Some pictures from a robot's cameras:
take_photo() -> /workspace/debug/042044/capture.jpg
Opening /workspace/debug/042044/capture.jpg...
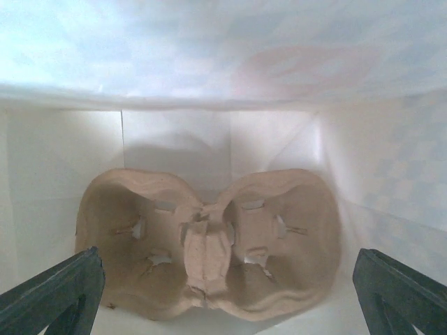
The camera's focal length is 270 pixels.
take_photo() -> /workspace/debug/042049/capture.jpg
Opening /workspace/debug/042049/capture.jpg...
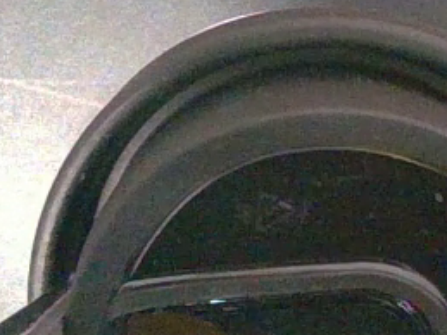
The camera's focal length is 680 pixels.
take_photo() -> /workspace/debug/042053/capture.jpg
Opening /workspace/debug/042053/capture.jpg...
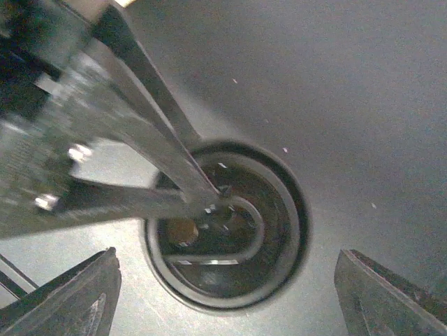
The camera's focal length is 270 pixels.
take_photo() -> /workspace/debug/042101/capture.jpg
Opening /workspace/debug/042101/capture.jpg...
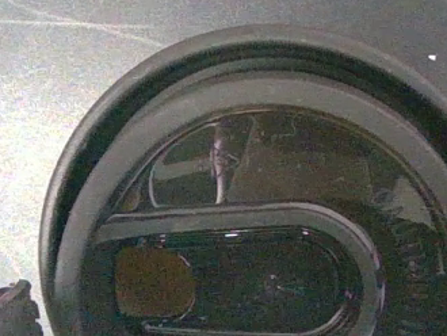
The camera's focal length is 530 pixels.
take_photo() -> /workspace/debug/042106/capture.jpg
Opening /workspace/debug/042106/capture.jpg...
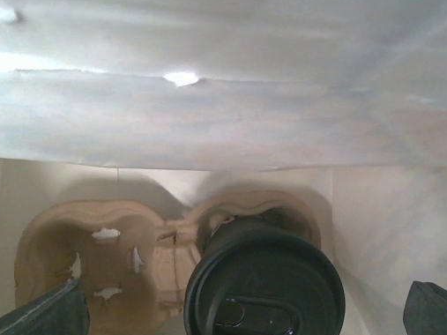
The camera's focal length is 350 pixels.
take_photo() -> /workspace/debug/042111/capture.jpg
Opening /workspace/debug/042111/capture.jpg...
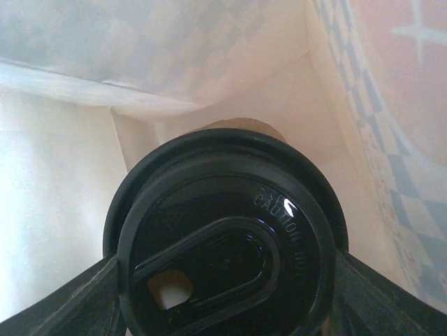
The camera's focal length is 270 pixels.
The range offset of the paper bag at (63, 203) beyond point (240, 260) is 4.1 inches.
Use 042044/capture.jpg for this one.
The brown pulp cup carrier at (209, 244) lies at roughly 7.1 inches from the camera.
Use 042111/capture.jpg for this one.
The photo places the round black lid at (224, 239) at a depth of 3.6 inches.
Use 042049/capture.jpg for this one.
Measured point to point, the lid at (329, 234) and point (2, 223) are 6.4 inches apart.
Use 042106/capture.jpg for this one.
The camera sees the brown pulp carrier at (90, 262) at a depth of 10.9 inches.
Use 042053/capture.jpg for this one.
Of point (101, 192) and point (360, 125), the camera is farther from point (360, 125).
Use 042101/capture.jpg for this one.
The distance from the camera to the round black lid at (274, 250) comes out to 3.5 inches.
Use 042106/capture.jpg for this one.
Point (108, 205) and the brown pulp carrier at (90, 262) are 2.2 inches apart.
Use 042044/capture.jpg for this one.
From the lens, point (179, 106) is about 9.6 inches away.
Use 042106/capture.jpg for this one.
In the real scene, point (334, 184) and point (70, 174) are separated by 9.2 inches, point to point.
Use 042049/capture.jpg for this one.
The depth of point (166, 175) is 3.5 inches.
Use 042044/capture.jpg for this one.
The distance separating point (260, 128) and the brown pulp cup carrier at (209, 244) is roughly 5.3 inches.
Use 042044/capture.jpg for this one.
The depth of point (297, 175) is 8.1 inches.
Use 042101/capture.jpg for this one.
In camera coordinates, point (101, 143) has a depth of 3.9 inches.
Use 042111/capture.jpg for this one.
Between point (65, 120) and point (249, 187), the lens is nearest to point (249, 187).
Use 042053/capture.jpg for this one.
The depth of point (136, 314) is 9.8 inches.
